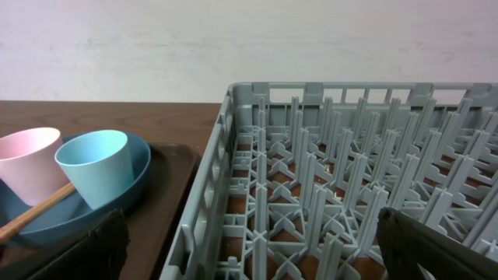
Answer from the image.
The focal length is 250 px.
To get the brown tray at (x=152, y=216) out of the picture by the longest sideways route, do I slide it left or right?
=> right
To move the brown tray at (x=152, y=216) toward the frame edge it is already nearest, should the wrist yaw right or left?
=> right
